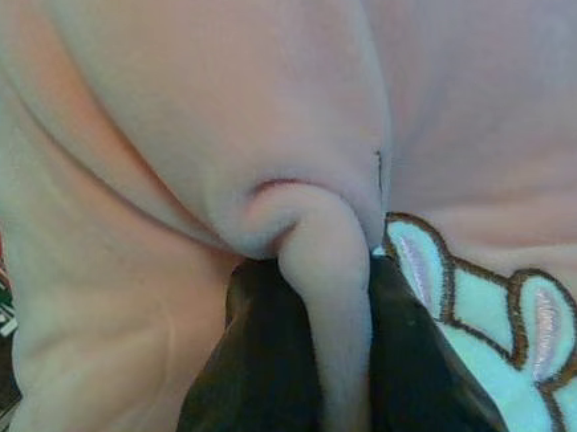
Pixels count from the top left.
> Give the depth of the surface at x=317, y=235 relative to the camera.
6.9 cm
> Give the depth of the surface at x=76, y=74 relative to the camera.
8.5 cm
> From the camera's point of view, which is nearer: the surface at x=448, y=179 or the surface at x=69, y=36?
the surface at x=69, y=36
